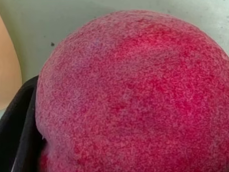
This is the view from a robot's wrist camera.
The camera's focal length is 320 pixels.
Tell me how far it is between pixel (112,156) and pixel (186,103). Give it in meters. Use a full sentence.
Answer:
The straight-line distance between pixel (112,156) and pixel (186,103) is 0.02 meters.
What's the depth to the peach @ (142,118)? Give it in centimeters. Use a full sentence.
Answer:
In this image, the depth of the peach @ (142,118) is roughly 8 centimeters.
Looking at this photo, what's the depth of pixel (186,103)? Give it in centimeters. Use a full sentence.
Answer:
From where the picture was taken, pixel (186,103) is about 8 centimeters away.
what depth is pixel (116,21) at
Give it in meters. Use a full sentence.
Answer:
In this image, the depth of pixel (116,21) is roughly 0.10 meters.
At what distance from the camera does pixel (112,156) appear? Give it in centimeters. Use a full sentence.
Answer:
From where the picture was taken, pixel (112,156) is about 8 centimeters away.
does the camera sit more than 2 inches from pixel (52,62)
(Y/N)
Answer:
Y.
